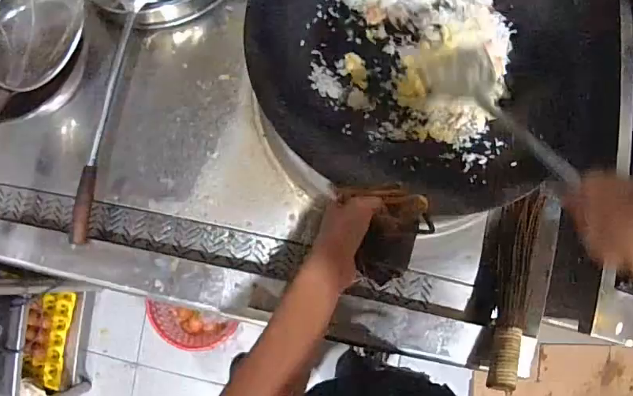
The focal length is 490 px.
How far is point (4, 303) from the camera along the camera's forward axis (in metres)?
0.886

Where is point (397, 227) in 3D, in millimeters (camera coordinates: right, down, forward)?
(85, 31, 509)

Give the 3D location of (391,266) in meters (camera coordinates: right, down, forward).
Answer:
(0.082, 0.074, 0.522)

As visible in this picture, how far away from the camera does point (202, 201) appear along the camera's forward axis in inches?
27.99

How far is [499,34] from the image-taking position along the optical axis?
0.672 meters

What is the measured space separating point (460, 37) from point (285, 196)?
1.179 feet

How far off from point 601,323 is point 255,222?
1.778ft

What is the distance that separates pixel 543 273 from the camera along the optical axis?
26.85 inches

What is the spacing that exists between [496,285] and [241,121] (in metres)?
0.457

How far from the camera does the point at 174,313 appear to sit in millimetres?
1205

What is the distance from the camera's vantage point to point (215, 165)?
28.38 inches

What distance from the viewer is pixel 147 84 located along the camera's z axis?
73.4 cm

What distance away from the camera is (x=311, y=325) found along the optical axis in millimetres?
442

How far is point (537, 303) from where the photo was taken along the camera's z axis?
2.182 feet

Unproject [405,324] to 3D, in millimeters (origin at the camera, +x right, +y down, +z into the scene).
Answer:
(126, 175, 659)
